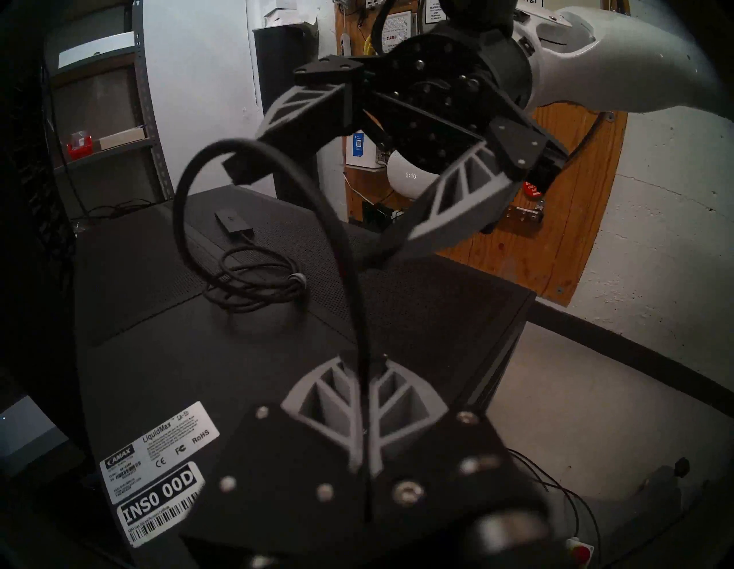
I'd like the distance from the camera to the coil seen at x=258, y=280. 0.269 m
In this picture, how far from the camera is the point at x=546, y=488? 0.605 m
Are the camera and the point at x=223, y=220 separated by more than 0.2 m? yes
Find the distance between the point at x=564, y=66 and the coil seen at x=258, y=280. 0.321 m
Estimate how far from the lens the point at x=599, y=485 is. 0.587 m
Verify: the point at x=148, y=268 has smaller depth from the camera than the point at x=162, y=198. yes
